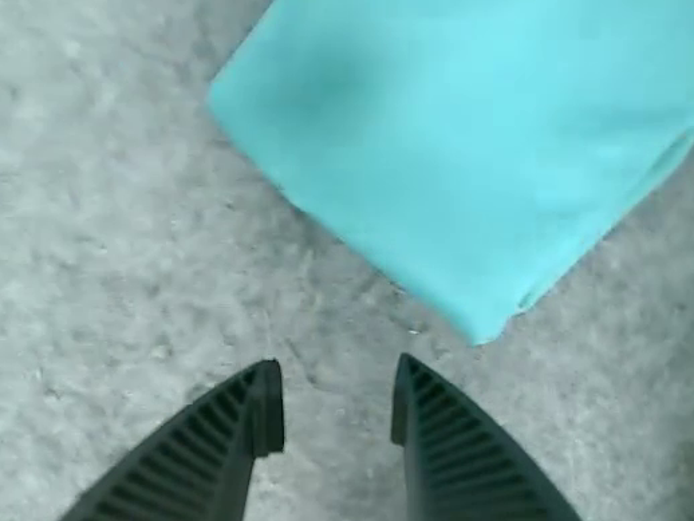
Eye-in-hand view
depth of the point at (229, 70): 256 millimetres
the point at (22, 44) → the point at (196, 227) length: 110 millimetres
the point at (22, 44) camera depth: 264 millimetres
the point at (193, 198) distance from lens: 266 millimetres
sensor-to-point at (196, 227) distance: 267 millimetres
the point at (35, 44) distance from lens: 264 millimetres
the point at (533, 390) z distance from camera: 267 millimetres
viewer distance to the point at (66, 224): 269 millimetres
